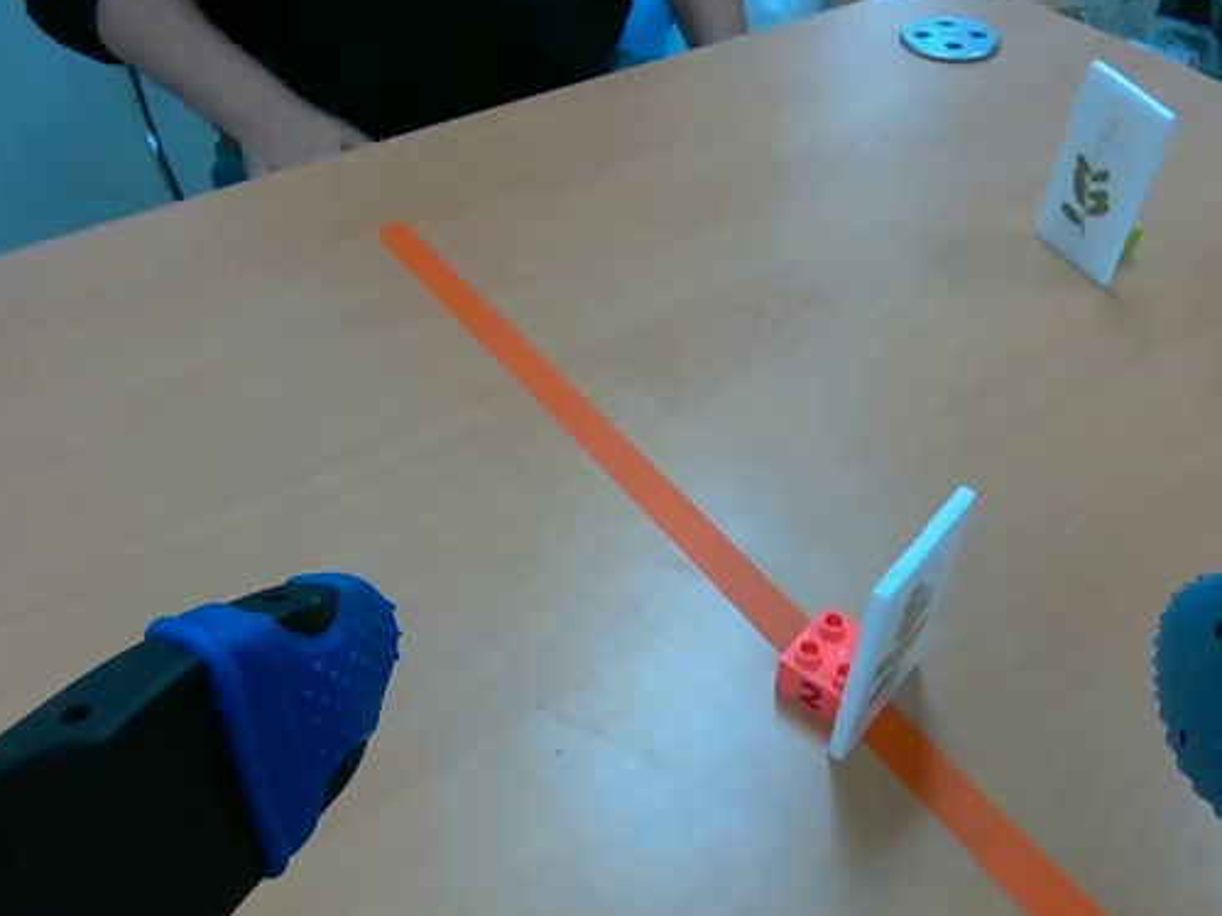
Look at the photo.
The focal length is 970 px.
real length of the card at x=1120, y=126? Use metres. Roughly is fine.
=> Roughly 0.09m.
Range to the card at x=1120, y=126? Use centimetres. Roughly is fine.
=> Roughly 49cm.
